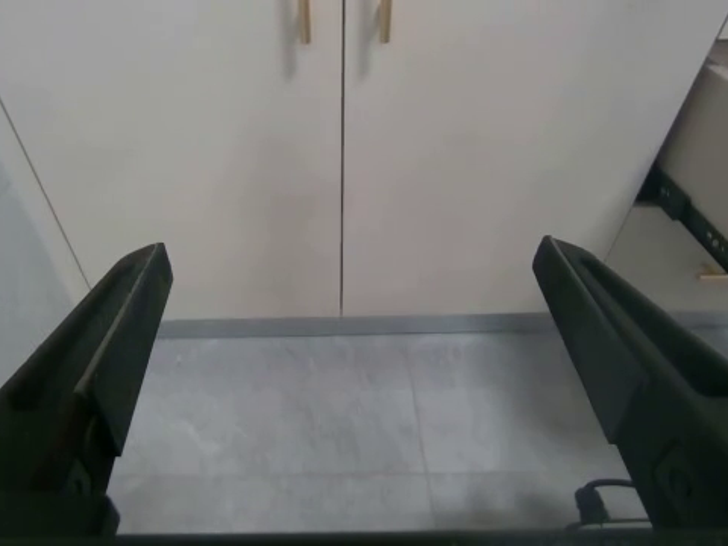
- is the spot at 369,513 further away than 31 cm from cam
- Yep
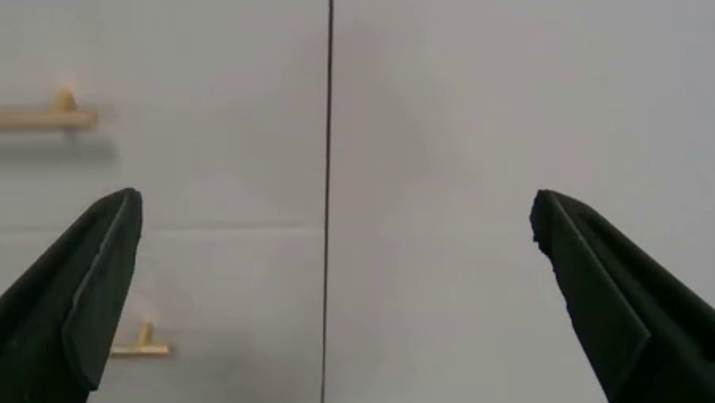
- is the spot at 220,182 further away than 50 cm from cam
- Nope
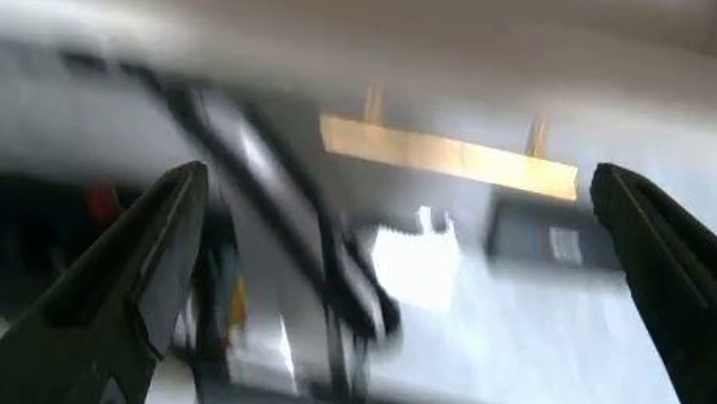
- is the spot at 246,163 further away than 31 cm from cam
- Yep
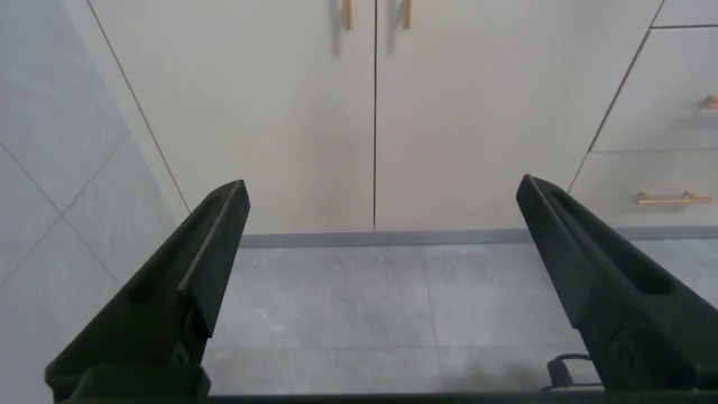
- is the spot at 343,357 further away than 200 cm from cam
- Nope
